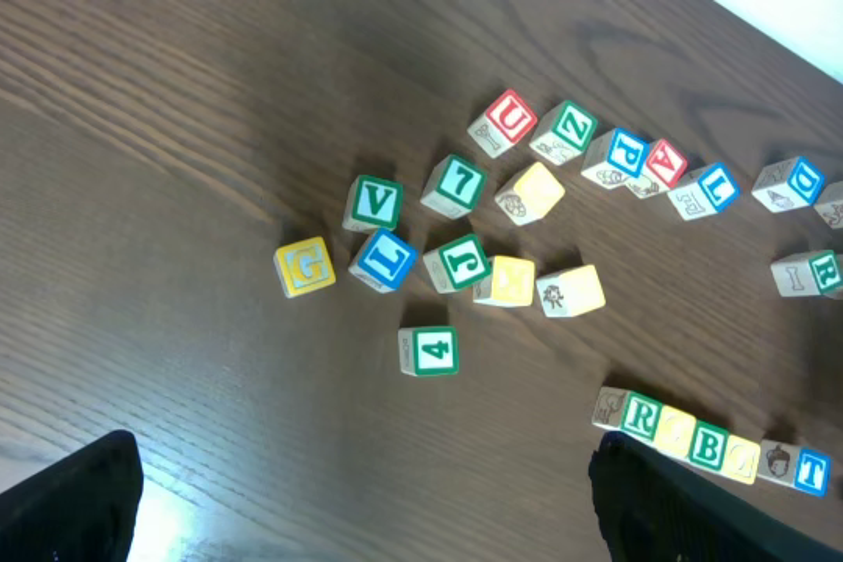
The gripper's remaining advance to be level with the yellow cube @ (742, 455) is 0.206 metres.
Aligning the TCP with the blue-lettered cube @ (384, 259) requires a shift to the right.
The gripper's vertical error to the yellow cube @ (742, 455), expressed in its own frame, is 0.205 metres down.
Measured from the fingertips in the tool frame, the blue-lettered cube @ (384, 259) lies 0.014 metres right, 0.057 metres down and 0.224 metres forward.
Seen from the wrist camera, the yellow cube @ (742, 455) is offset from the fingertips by 0.280 metres right.
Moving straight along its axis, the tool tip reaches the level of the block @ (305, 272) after 0.209 metres.
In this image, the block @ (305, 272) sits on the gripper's left.
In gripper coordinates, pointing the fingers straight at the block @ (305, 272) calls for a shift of 0.035 metres left and 0.059 metres down.
